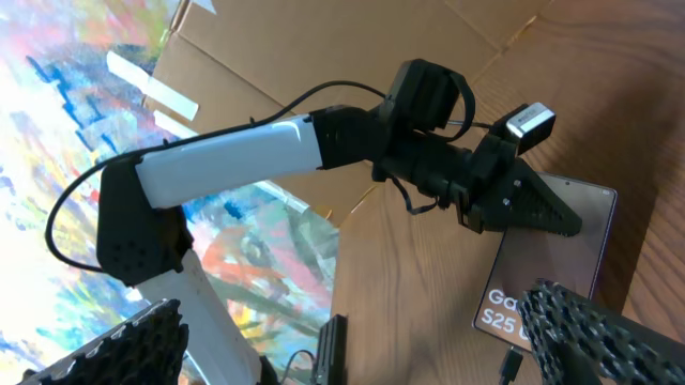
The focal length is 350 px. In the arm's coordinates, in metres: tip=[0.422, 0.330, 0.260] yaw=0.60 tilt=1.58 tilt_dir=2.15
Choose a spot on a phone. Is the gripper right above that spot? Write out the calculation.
Phone: at (538, 255)
Spot straight below the gripper: below the picture
Gap right in the picture ≈ 0.029 m
Gap up in the picture ≈ 0.192 m
Picture right, in the arm's axes = (cos(yaw), sin(yaw)) = (cos(0.60), sin(0.60)) = (0.825, 0.565)
Picture up, in the arm's axes = (-sin(yaw), cos(yaw)) = (-0.565, 0.825)
Move = gap right × picture right + gap up × picture up = 0.029 × (0.825, 0.565) + 0.192 × (-0.565, 0.825) = (-0.085, 0.175) m
Goal = tip + move = (0.422, 0.330) + (-0.085, 0.175) = (0.337, 0.505) m
Distance to move = √((-0.085)² + 0.175²) = 0.195 m
Lined up (within 0.02 m)? 0.195 ≥ 0.02, so no
